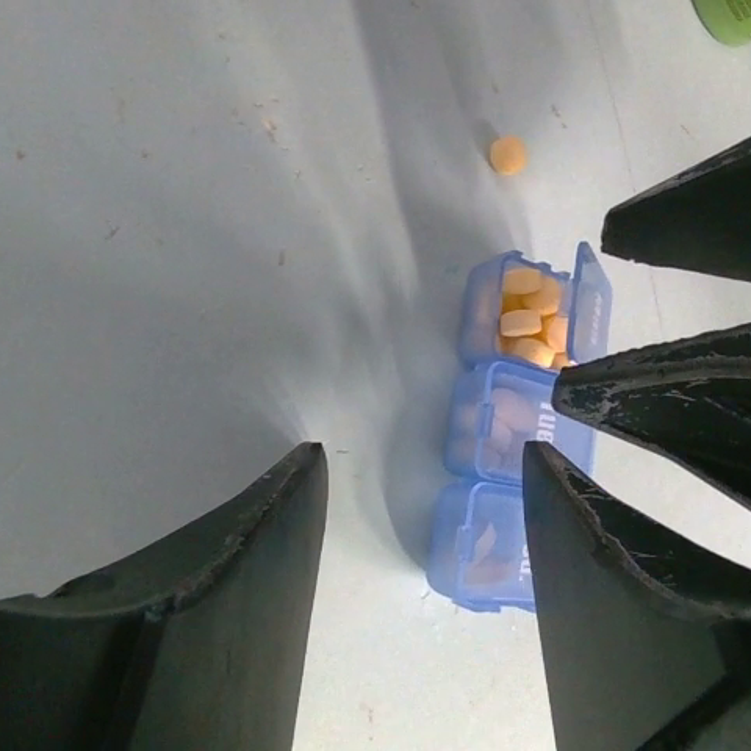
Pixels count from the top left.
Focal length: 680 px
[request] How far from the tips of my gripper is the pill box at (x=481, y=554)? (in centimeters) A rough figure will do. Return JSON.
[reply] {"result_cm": 3}
